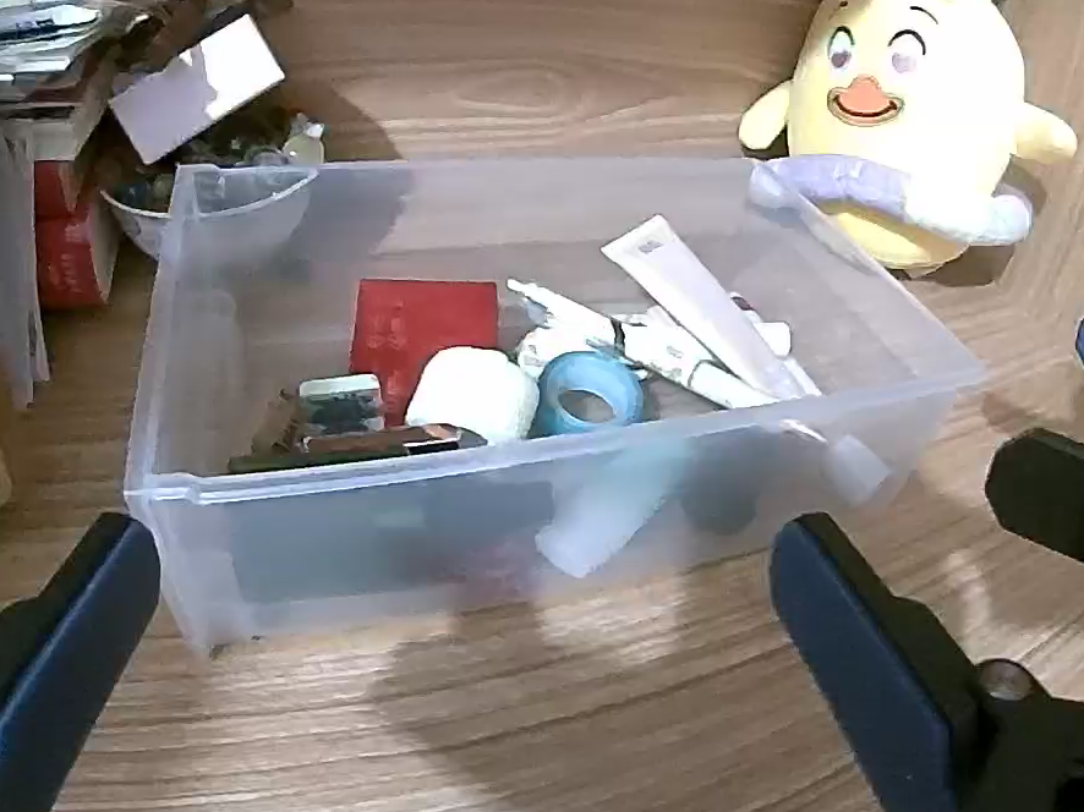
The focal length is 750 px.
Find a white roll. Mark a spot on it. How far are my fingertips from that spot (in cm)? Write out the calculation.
Where the fingertips would meet: at (463, 504), depth ≈ 13.1 cm
White roll: at (474, 394), depth ≈ 22.7 cm
Ahead = object depth - fingertip depth = 22.7 - 13.1 = 9.6 cm
Right of the fingertips ≈ 0.3 cm
Down from the fingertips ≈ -0.9 cm
Straight-line distance = √(ahead² + right² + down²) = √(9.6² + 0.3² + (-0.9)²) = 9.6 cm
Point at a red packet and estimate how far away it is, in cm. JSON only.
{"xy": [425, 321], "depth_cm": 28.5}
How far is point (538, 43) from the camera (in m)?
0.404
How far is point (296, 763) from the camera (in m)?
0.169
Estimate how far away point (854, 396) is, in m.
0.196
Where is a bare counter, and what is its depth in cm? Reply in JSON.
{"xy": [467, 804], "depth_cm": 16.4}
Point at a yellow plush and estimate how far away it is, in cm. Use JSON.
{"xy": [908, 143], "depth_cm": 33.5}
